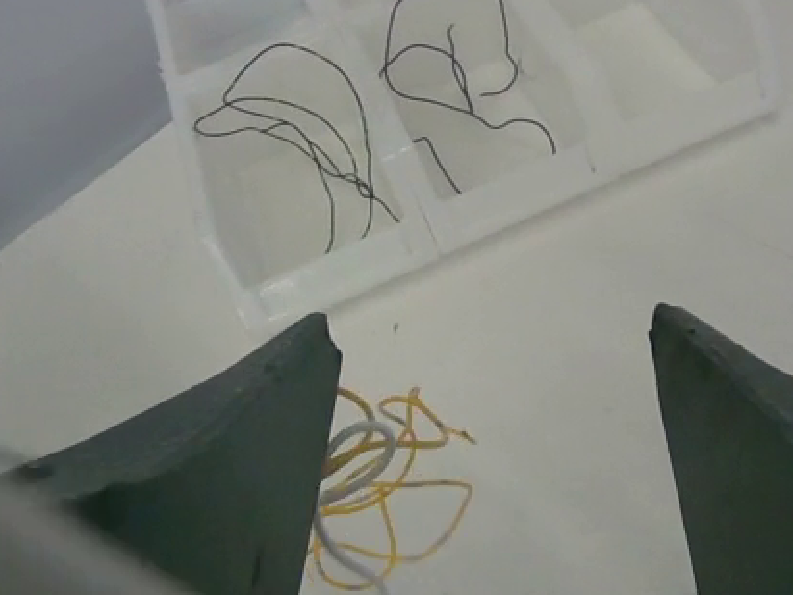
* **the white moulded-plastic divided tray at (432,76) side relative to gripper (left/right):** left
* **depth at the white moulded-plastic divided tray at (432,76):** 55.3 cm
